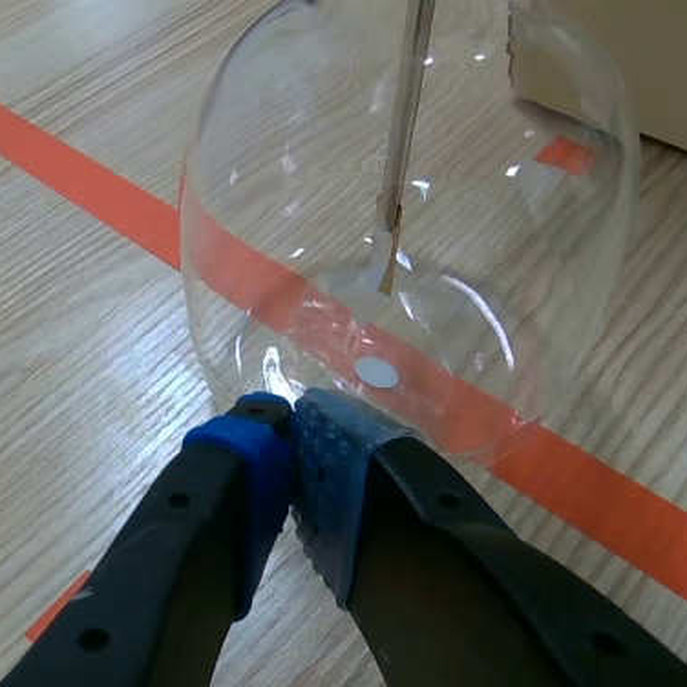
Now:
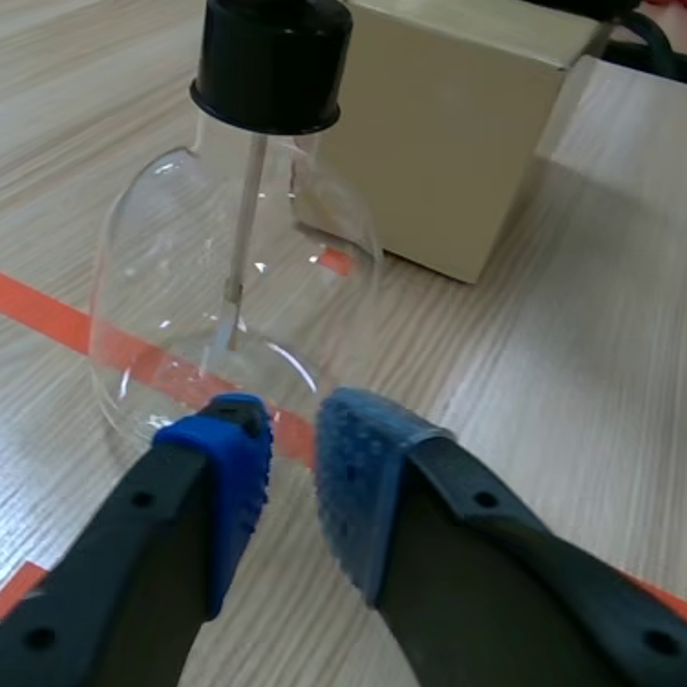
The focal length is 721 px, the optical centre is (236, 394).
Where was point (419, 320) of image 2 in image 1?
out of view
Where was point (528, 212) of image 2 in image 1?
out of view
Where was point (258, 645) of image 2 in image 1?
out of view
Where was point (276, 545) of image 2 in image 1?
hidden
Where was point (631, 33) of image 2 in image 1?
out of view
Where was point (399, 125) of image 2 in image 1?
out of view
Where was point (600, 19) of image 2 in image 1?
out of view
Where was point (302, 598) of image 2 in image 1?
hidden
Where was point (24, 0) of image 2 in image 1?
out of view
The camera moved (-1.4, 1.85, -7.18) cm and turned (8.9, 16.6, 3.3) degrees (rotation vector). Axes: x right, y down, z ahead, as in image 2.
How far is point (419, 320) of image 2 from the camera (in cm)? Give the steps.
In image 1: out of view, so can't triangulate
Estimated depth ≈ 31.9 cm
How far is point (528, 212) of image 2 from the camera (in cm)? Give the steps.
In image 1: out of view, so can't triangulate
Estimated depth ≈ 39.9 cm
